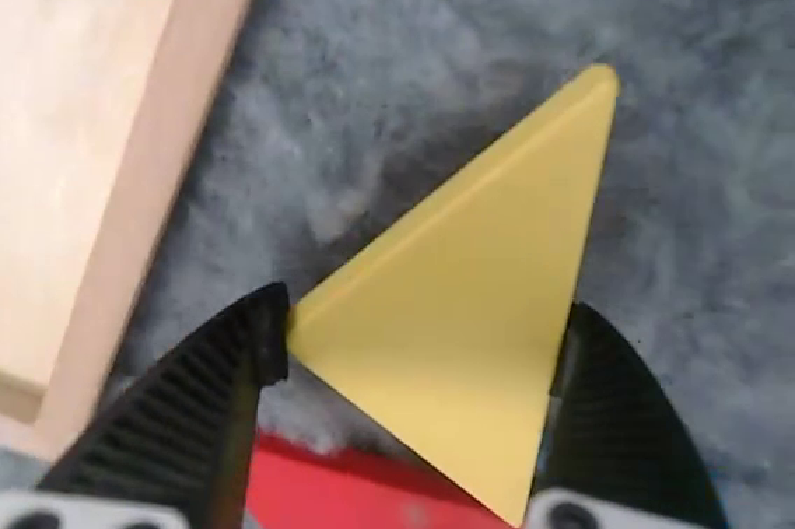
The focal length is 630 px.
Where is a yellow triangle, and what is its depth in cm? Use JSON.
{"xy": [435, 330], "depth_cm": 10.9}
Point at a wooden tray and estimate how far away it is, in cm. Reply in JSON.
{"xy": [72, 2], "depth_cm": 10.1}
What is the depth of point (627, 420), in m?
0.090
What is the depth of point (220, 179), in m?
0.116
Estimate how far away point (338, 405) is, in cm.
14.1
